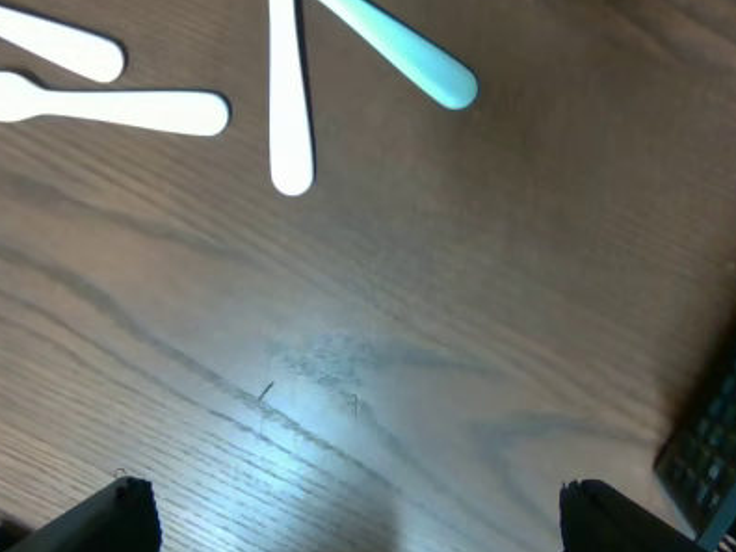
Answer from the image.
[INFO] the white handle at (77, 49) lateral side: left
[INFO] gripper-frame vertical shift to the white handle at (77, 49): up 5.0 cm
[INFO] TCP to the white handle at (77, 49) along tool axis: 28.2 cm
